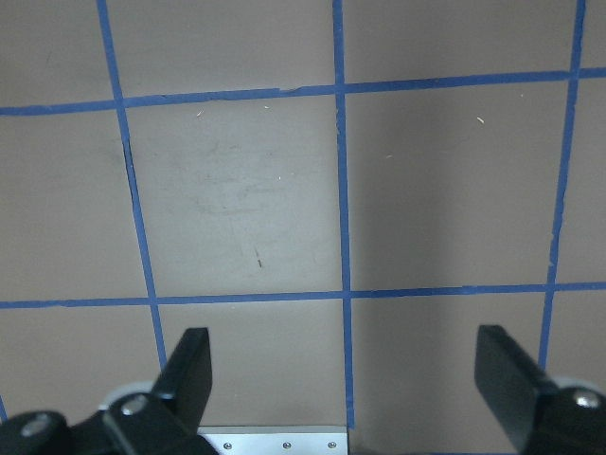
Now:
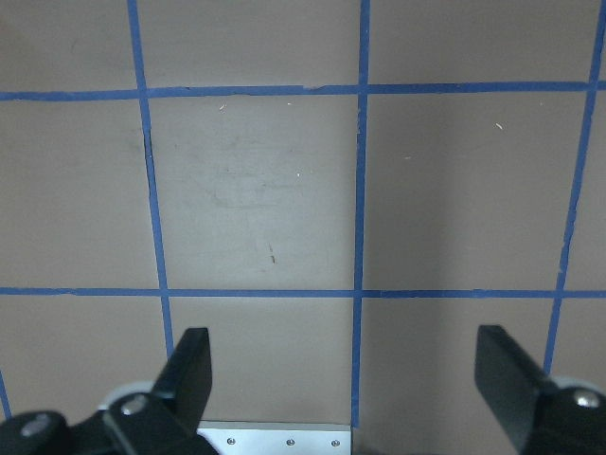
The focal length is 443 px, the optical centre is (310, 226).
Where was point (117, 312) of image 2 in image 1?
[108, 322]
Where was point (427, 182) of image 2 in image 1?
[410, 180]
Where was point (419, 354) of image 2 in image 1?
[412, 353]
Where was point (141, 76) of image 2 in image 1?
[117, 86]
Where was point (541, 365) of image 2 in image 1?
[537, 363]
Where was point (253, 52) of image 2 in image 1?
[227, 57]
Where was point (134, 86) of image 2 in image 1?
[111, 97]
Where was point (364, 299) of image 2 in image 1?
[353, 299]
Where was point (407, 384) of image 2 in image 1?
[401, 383]
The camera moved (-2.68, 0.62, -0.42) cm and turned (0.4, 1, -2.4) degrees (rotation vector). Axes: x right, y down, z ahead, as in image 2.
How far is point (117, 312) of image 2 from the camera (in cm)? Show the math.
Match in image 1: (108, 322)
Lens distortion: small
Without the rotation = (108, 322) rotated by (-0.4, -1, 2.4) degrees = (94, 317)
Parallax in x = 94 - 117 = -23 px
Pixels from centre = 94 - 310 = -216 px
Depth = (focal length * move right - pixels from centre * move ahead) / parallax = (443 * (-2.68) - (-216) * (-0.42)) / (-23) = (-1187.24 - 90.72) / (-23) = -1277.96 / (-23) = 55.6 cm
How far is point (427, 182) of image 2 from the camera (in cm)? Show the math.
Match in image 1: (410, 180)
Lens distortion: small
Without the rotation = (410, 180) rotated by (-0.4, -1, 2.4) degrees = (404, 187)
Parallax in x = 404 - 427 = -23 px
Pixels from centre = 404 - 310 = 94 px
Depth = (focal length * move right - pixels from centre * move ahead) / parallax = (443 * (-2.68) - 94 * (-0.42)) / (-23) = (-1187.24 - (-39.48)) / (-23) = -1147.76 / (-23) = 49.9 cm
